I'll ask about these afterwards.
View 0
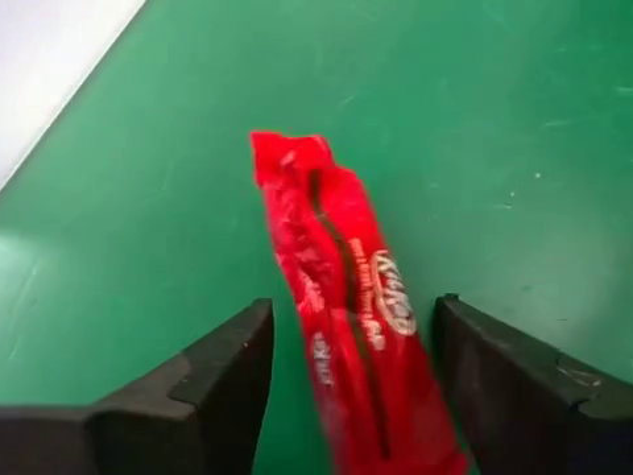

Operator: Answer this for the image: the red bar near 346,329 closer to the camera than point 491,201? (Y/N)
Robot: Y
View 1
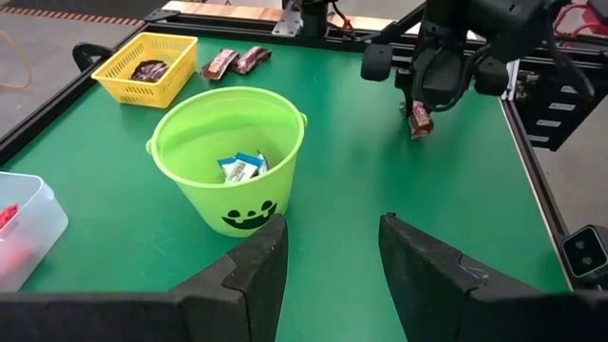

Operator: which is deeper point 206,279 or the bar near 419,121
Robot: the bar near 419,121
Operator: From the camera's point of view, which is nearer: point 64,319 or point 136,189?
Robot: point 64,319
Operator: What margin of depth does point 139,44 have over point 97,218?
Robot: 18.1cm
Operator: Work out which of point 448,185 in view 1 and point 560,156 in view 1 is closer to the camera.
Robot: point 448,185 in view 1
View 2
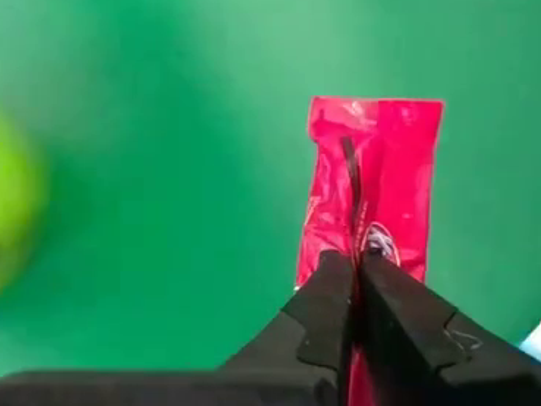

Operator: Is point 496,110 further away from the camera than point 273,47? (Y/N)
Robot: N
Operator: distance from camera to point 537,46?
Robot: 19.8cm
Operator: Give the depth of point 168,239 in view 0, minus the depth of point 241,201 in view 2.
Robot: -8.1cm
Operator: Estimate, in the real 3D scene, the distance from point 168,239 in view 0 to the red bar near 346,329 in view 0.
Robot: 6.7cm
